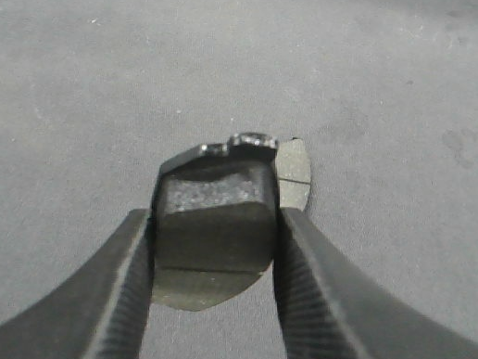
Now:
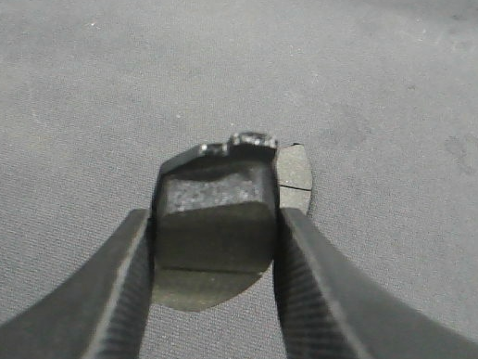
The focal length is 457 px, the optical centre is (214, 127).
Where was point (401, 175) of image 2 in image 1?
[399, 169]
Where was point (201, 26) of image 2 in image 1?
[201, 23]
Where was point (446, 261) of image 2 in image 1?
[443, 252]
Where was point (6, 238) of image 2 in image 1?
[8, 231]
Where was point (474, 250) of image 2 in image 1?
[471, 242]
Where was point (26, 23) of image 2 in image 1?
[27, 20]
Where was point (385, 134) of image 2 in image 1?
[383, 128]
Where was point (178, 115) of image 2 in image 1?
[178, 110]
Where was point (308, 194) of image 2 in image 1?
[308, 187]
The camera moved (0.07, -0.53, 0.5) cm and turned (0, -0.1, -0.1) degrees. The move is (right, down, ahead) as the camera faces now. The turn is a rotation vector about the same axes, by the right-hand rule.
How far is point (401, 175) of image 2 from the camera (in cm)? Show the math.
In image 1: (399, 169)
Lens distortion: small
With the camera's turn undone = (399, 169) rotated by (0, 0.1, 0.1) degrees = (400, 169)
Shift in y = 169 - 175 = -6 px, too small to triangulate
Depth by eye: about 42.6 cm
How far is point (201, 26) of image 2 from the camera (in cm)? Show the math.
In image 1: (201, 23)
Lens distortion: small
With the camera's turn undone = (201, 23) rotated by (0, 0.1, 0.1) degrees = (202, 23)
Shift in y = 23 - 26 = -3 px, too small to triangulate
Depth by eye: about 55.7 cm
